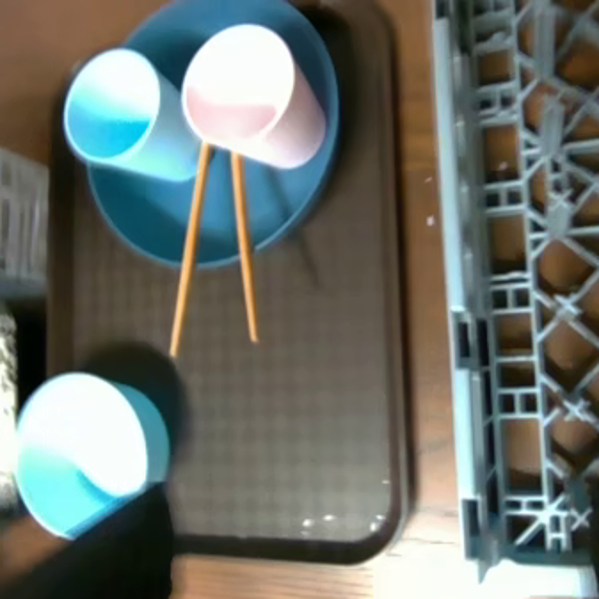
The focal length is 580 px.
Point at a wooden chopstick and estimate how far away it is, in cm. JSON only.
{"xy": [192, 233], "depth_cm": 40.0}
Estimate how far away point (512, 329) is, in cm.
38.2
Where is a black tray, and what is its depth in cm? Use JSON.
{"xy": [288, 468], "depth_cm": 42.1}
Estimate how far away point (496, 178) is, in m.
0.390
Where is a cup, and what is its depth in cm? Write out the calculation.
Position in the image: (121, 139)
Endpoints: (123, 170), (147, 59)
Span in the image = √((147 − 123)² + (170 − 59)²) = 114 px
True span ≈ 7.4 cm
Distance from the camera = focal length × true span ÷ span in the image = 580 × 7.4 ÷ 114 = 37.6 cm
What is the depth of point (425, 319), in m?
0.402
